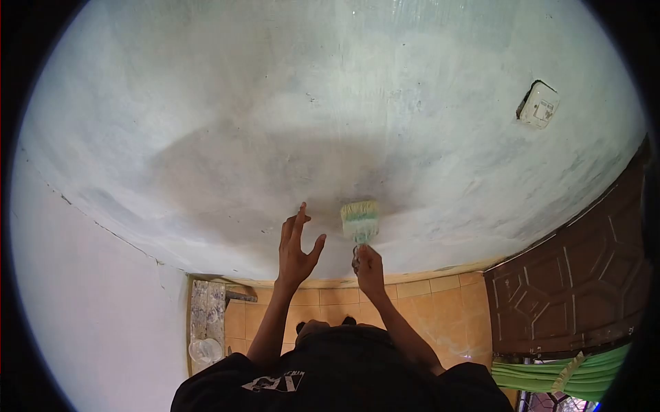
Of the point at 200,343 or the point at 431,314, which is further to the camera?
the point at 431,314

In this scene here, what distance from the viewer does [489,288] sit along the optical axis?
4.614 feet

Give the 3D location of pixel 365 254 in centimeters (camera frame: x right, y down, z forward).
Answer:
(6.3, 8.4, 42.8)

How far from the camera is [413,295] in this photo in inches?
58.53

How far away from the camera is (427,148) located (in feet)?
0.969

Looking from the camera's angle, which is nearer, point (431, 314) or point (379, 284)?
point (379, 284)

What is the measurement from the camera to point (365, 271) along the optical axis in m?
0.426

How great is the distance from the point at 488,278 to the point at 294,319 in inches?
65.47

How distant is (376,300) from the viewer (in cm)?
42.3

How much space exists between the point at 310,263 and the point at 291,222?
92 millimetres

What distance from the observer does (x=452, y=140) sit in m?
0.274

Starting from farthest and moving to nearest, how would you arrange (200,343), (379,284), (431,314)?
1. (431,314)
2. (200,343)
3. (379,284)

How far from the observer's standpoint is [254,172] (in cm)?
33.0

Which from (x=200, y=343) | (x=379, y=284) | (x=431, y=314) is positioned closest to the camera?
(x=379, y=284)

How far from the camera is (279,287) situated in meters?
0.407

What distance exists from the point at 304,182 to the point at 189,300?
1.363 metres

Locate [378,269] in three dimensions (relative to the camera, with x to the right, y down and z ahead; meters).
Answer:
(0.095, 0.120, 0.442)

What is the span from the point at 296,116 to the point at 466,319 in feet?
6.134

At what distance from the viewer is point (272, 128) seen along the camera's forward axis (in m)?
0.252

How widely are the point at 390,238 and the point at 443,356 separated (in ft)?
4.497

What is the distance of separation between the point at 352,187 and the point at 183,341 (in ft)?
4.654

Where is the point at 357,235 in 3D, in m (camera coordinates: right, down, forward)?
(0.045, 0.042, 0.420)
